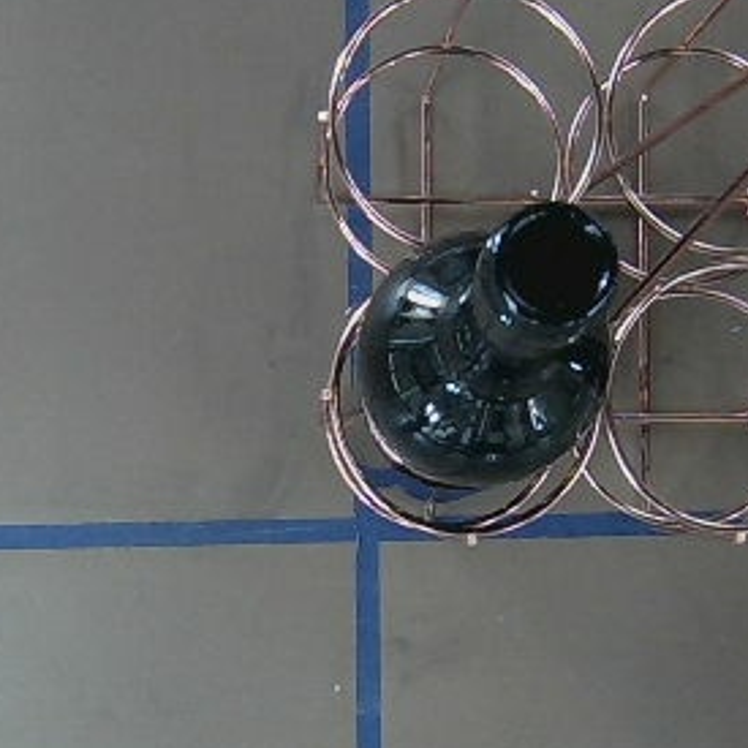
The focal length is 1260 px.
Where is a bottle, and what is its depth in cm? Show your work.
Pixel: (442, 363)
Endpoints: (453, 237), (545, 467)
Apparent size = sqrt((545 - 453)^2 + (467 - 237)^2) = 248 px
Physical size: about 6.8 cm
Distance = focal length * physical size / apparent size = 1260 * 6.8 / 248 = 34.5 cm
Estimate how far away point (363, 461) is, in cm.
50.3
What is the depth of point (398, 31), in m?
0.50
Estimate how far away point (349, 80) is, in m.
0.50
